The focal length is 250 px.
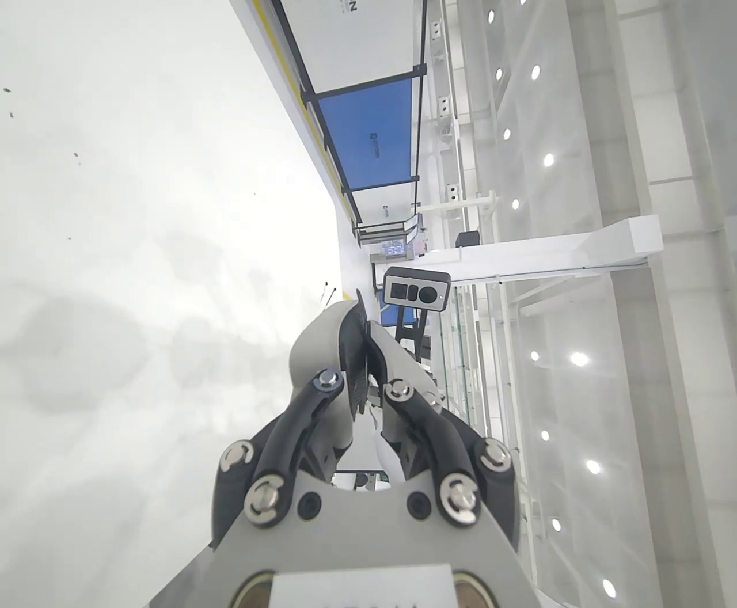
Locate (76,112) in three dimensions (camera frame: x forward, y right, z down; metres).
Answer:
(0.147, -0.163, -0.115)

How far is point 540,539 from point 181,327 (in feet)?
20.42

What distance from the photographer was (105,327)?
0.15 meters

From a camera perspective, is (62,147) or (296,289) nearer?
(62,147)

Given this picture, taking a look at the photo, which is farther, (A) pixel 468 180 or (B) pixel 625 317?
(A) pixel 468 180

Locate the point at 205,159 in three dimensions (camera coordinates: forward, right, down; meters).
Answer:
(0.244, -0.150, -0.148)

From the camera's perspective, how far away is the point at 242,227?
11.63 inches

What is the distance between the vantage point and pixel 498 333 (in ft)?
15.38

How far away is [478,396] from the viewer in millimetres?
4776

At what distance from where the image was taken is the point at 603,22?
324.2 centimetres

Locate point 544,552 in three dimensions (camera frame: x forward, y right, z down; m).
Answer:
(4.109, 2.918, 3.822)

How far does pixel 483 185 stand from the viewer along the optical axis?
4.58m

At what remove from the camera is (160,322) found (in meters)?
0.19

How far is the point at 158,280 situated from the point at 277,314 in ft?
0.59

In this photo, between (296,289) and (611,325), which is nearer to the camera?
(296,289)

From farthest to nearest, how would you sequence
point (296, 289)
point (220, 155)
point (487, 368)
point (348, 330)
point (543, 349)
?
point (487, 368)
point (543, 349)
point (296, 289)
point (220, 155)
point (348, 330)

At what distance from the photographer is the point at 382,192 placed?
262.7 centimetres

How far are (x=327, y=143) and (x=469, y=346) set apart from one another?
4065 mm

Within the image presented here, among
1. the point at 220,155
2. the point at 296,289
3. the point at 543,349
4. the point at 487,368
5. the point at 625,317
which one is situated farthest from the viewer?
the point at 487,368

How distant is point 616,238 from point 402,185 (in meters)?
2.75

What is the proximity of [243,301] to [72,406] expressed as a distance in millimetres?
168

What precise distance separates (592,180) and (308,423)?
15.887 feet

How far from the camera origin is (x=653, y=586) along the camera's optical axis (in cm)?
305.3
